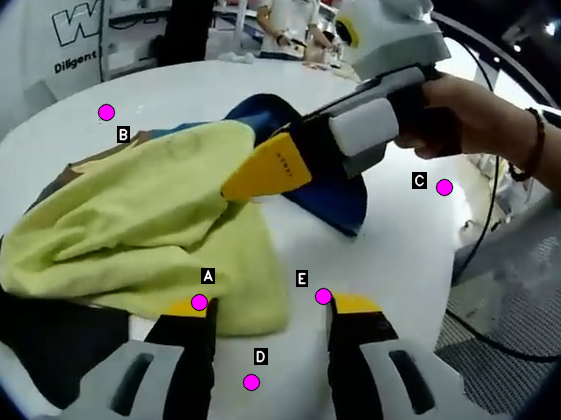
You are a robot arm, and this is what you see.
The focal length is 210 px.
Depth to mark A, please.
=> 9.7 centimetres
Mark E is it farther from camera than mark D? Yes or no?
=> yes
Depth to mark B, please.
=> 30.1 centimetres
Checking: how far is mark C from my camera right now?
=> 30.1 centimetres
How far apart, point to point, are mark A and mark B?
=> 46.2 centimetres
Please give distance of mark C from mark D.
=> 40.6 centimetres
